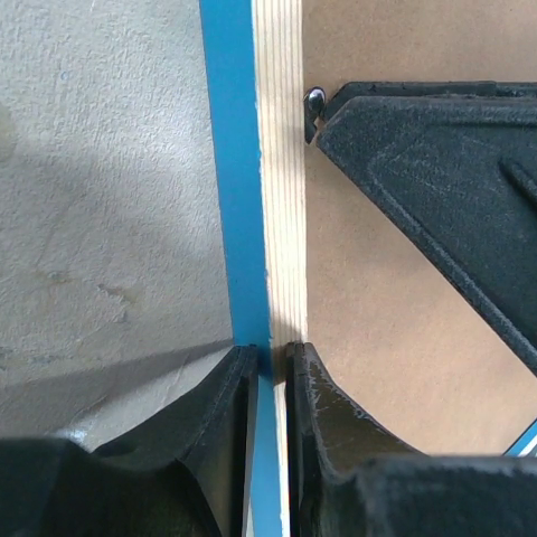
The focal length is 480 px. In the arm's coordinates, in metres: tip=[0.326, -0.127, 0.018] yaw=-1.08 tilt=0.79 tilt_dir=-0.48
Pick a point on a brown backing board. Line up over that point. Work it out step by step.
Brown backing board: at (417, 358)
Going straight down, the gripper lands at: (271, 353)
Error right in the image: about 0.098 m
Error up in the image: about -0.049 m
Image right, in the arm's axes = (cos(yaw), sin(yaw)) = (cos(-1.08), sin(-1.08)) = (0.471, -0.882)
Image up, in the arm's axes = (-sin(yaw), cos(yaw)) = (0.882, 0.471)
Move = error right * image right + error up * image up = 0.098 * (0.471, -0.882) + (-0.049) * (0.882, 0.471) = (0.003, -0.110) m
Goal = tip + move = (0.326, -0.127) + (0.003, -0.110) = (0.329, -0.237) m
Distance to move = sqrt(0.003^2 + (-0.110)^2) = 0.110 m
Already lined up (within 0.02 m)? 0.110 >= 0.02, so no
